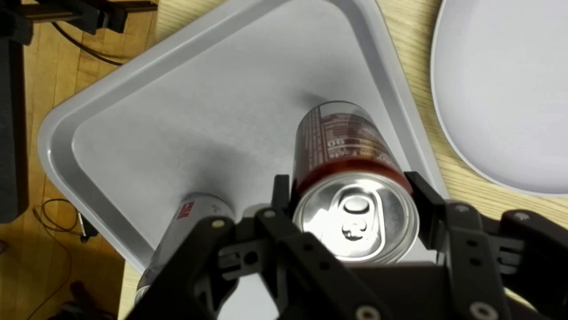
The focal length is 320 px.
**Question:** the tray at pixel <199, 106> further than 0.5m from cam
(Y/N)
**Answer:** N

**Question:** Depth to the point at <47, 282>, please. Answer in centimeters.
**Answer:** 139.3cm

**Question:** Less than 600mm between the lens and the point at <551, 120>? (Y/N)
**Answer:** Y

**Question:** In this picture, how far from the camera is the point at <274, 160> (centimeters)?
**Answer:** 28.9cm

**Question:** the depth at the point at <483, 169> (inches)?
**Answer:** 10.9in

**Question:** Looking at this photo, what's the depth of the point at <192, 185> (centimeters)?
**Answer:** 30.3cm

